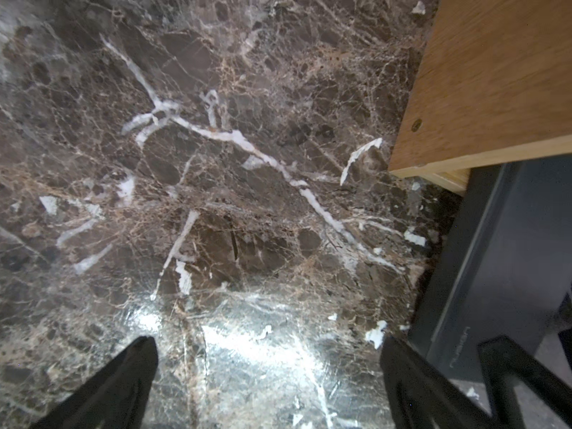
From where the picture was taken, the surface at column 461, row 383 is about 18.5 centimetres away.
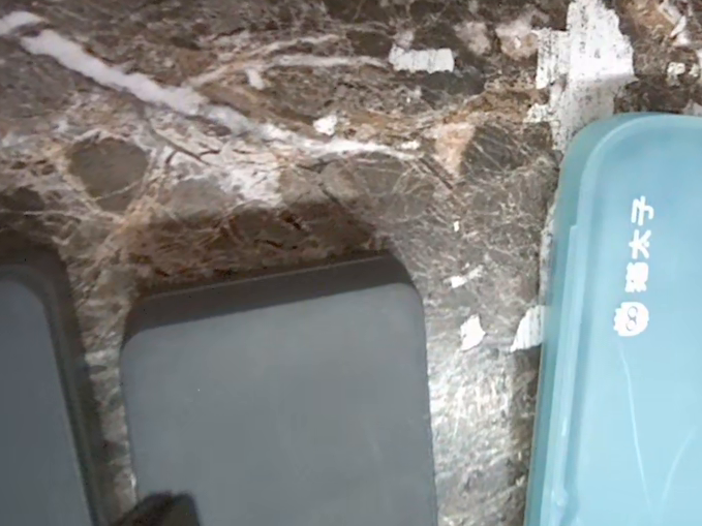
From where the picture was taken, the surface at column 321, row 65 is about 18.3 centimetres away.
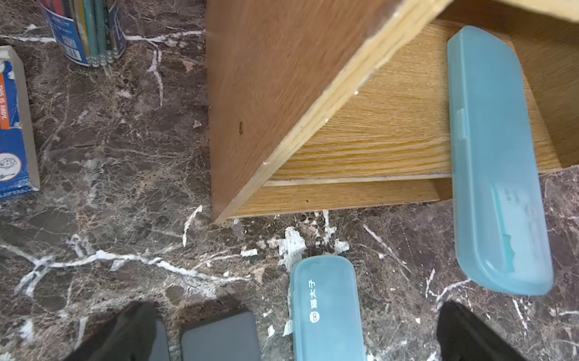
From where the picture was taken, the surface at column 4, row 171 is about 26.1 centimetres away.
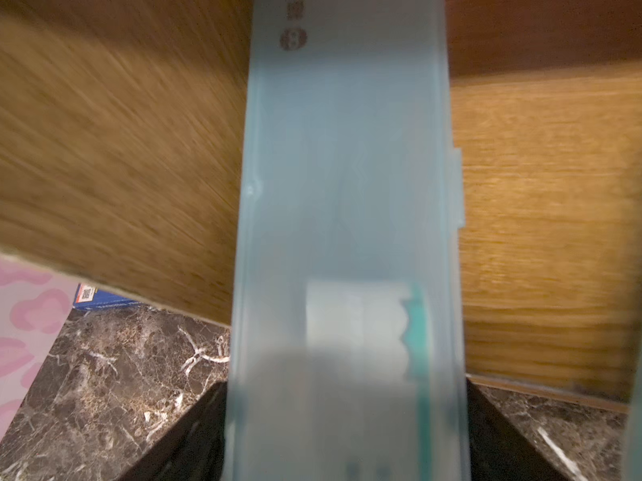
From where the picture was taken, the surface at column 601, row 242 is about 9.9 centimetres away.
